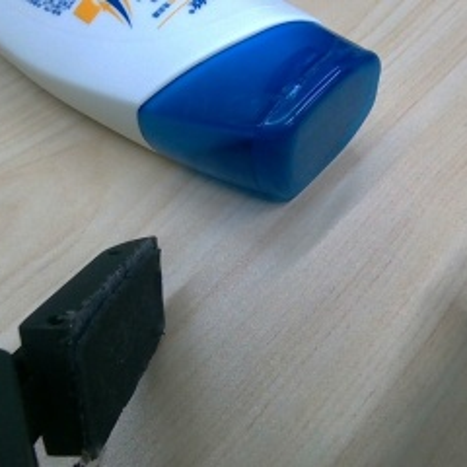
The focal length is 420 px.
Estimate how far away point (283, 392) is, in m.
0.10
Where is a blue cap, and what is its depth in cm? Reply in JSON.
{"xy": [257, 117], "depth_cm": 9.7}
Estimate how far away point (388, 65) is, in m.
0.15
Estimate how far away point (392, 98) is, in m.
0.14
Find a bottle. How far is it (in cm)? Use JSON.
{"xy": [222, 80], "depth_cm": 9.9}
